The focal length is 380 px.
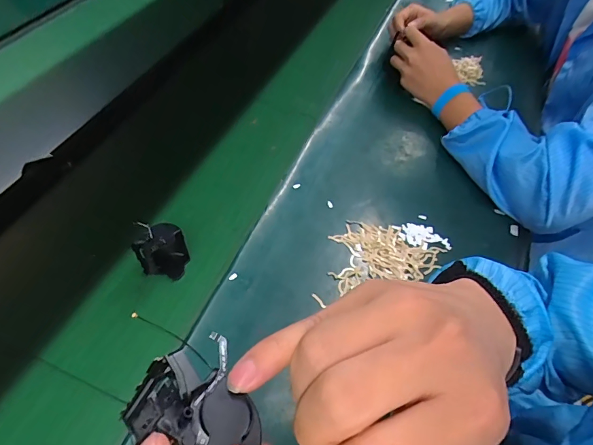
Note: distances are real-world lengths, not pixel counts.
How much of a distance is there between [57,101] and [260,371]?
2.508ft

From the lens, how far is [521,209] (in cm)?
52.5

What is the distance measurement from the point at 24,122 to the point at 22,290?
0.306 m

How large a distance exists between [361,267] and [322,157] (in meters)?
0.199

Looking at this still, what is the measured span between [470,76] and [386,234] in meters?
0.415

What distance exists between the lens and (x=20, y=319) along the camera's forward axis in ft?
2.091

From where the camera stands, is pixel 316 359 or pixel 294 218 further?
pixel 294 218

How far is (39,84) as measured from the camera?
2.240 ft

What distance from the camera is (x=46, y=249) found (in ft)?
2.094

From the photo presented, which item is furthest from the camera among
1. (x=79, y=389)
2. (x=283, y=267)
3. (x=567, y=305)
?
(x=283, y=267)

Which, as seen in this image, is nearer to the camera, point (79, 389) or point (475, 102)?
point (79, 389)

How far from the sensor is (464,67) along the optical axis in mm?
735

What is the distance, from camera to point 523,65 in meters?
0.737

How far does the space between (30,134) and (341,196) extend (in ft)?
1.955

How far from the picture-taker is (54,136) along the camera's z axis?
2.389 feet

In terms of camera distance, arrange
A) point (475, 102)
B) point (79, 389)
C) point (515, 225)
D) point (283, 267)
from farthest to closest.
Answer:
point (475, 102)
point (515, 225)
point (283, 267)
point (79, 389)

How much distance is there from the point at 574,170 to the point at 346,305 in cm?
45.8

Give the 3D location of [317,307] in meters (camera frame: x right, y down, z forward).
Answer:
(0.025, 0.101, 0.451)

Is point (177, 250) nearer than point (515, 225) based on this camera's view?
Yes

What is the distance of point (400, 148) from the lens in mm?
620

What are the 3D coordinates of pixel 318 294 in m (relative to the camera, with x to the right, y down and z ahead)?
(0.027, 0.088, 0.464)

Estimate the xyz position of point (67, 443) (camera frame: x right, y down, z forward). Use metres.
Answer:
(-0.224, 0.216, 0.370)

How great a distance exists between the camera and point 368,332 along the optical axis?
15.4 cm
